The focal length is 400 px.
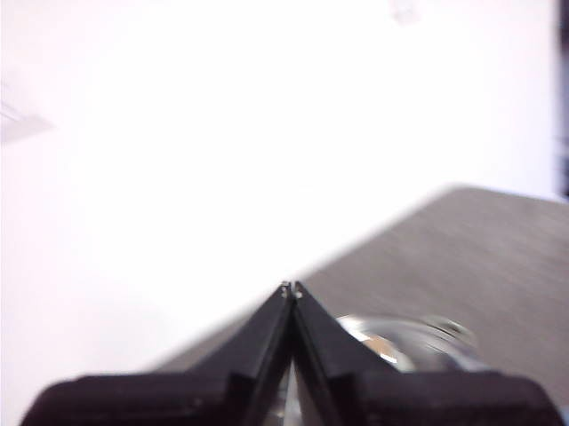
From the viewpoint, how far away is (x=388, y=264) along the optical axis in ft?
2.989

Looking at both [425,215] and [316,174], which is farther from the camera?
[425,215]

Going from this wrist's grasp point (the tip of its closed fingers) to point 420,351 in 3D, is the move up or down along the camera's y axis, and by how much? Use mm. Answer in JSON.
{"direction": "down", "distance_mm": 150}

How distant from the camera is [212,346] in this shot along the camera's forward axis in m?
0.815

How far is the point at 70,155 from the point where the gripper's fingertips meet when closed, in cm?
63.7

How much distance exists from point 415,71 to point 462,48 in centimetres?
20.5

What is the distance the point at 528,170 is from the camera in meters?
1.481

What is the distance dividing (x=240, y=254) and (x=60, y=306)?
13.38 inches

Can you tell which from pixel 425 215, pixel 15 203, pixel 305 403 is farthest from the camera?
pixel 425 215

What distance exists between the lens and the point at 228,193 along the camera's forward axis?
820mm

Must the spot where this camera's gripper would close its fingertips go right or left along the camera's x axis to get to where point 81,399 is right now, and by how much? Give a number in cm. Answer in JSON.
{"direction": "left", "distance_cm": 2.7}

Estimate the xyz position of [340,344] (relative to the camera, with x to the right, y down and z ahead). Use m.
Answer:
(0.011, 0.029, 0.089)

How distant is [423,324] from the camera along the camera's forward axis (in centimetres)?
52.4

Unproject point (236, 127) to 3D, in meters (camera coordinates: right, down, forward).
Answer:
(-0.107, -0.171, 0.799)

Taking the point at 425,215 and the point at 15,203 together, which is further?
the point at 425,215

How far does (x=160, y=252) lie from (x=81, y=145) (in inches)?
9.17

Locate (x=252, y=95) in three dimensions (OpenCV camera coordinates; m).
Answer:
(-0.076, -0.235, 0.804)

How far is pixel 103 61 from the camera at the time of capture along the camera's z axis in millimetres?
647

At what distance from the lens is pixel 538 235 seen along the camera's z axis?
0.873 meters

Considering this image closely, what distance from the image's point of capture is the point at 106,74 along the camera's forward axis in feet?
2.142

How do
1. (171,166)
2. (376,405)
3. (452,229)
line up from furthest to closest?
(452,229) → (171,166) → (376,405)

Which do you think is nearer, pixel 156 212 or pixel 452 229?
pixel 156 212

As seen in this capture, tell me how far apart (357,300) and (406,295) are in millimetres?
96

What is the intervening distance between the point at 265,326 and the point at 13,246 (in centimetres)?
68.2

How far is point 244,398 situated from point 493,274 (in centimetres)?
83.7

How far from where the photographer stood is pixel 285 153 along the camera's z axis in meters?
0.874

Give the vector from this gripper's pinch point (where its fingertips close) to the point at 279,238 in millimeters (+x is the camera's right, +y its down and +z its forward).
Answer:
(-26, 30, 781)
